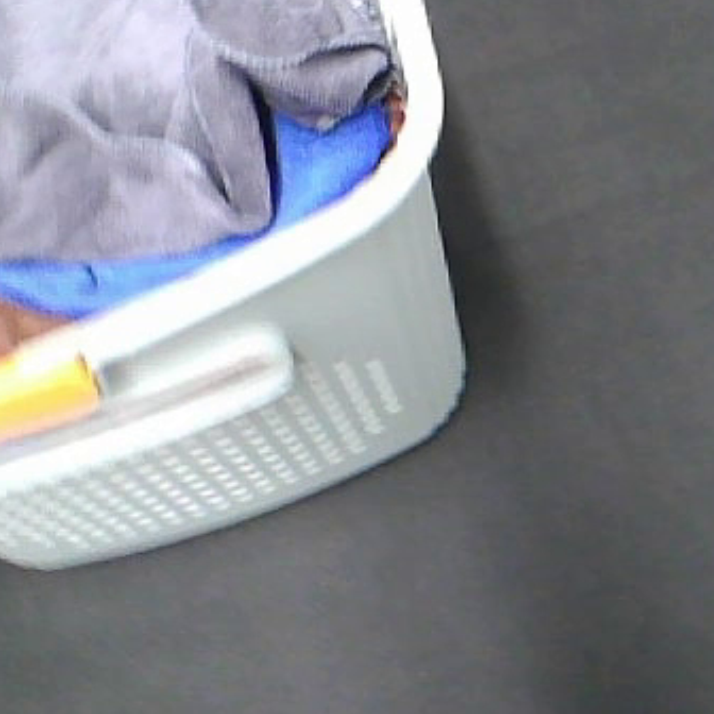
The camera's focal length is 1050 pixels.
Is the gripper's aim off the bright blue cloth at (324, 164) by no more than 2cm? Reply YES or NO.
YES.

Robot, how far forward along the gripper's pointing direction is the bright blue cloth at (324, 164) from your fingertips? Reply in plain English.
Only counting the approach direction, the bright blue cloth at (324, 164) is forward of the fingertip plane by 35.3cm.

